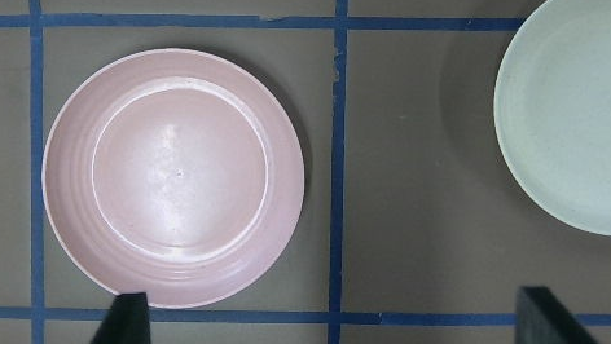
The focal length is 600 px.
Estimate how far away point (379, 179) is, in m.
0.488
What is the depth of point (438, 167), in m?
0.486
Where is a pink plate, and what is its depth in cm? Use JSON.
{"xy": [174, 177], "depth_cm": 48.6}
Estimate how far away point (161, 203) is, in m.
0.487
